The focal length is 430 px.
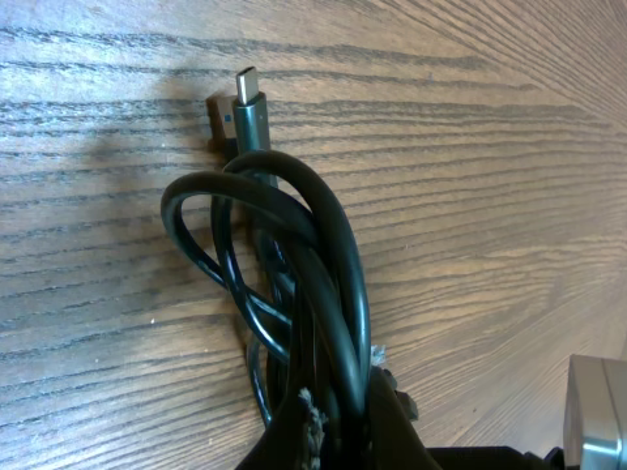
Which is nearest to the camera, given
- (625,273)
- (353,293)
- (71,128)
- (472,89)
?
(353,293)

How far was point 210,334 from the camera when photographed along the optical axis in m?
0.16

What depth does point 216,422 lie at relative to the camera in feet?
0.58

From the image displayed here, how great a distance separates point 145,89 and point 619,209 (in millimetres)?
577

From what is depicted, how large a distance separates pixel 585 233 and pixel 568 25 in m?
0.24

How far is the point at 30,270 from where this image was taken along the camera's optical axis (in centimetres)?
12.0

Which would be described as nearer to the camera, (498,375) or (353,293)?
(353,293)

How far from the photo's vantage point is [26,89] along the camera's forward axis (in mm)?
109

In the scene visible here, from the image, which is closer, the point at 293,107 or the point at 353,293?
the point at 353,293

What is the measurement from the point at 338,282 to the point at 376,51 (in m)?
0.13

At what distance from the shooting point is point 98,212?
0.13 m

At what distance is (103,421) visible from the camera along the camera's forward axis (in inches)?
5.73

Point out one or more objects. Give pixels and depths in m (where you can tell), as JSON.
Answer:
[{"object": "silver-tipped plug", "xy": [250, 97], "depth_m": 0.134}, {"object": "grey metal block", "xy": [617, 418], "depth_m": 0.113}, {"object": "cables", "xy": [325, 261]}]

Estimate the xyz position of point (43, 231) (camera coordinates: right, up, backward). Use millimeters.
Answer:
(-72, 1, -120)

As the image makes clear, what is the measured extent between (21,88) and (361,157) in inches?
4.77

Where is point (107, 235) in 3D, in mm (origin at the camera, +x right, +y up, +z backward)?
(-60, 0, -130)

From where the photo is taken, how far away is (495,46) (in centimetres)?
23.2

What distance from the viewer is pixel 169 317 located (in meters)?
0.15
